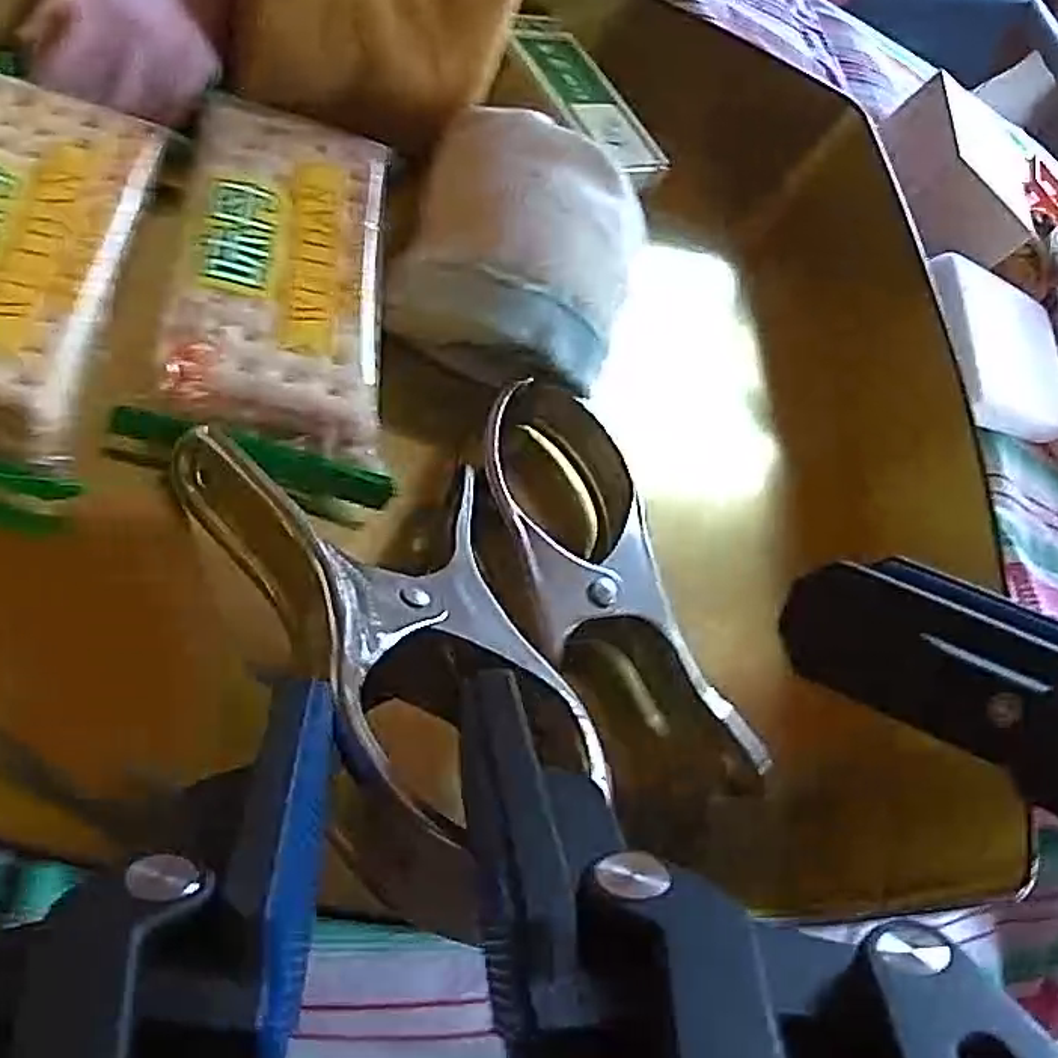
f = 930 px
Q: Trimming the picture from its left side, which would disappear sooner: the white sock roll at x=519, y=243 or the metal clamp?
A: the metal clamp
Q: Which vertical edge of the picture, right or left, is furthest from the gold tray at x=804, y=516?
A: left
Q: Were the photo printed and hung upside down on a wall, which of the metal clamp or the tan block at x=376, y=18 would be seen nearer the floor?
A: the tan block
Q: If a person has spotted the white sock roll at x=519, y=243, is looking rightward in the picture the right advice for finding the pink roll at x=134, y=2?
A: no
Q: Trading the positions of the pink roll at x=134, y=2 and the metal clamp, which of them, the pink roll at x=134, y=2 or the metal clamp, moves to the right?
A: the pink roll
